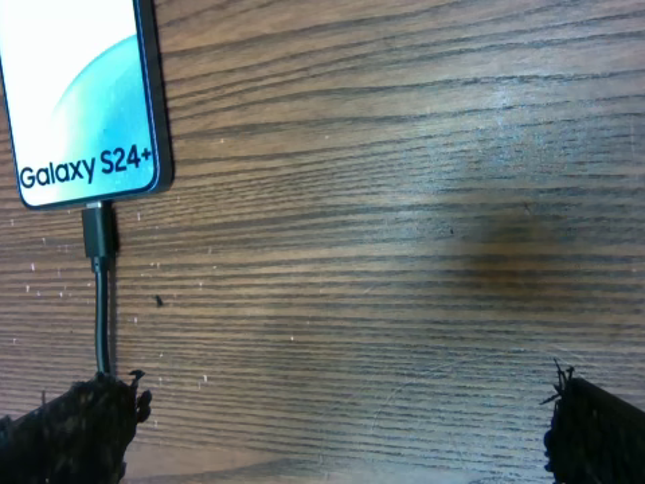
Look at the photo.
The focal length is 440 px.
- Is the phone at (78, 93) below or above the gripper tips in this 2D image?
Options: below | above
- above
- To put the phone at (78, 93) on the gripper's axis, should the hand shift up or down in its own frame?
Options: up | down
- up
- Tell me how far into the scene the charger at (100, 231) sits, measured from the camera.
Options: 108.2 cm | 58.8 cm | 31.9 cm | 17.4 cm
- 17.4 cm
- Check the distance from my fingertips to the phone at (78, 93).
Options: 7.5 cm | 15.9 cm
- 15.9 cm
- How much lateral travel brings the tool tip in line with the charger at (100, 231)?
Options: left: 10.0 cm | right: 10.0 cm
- left: 10.0 cm
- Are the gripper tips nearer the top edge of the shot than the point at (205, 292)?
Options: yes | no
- no
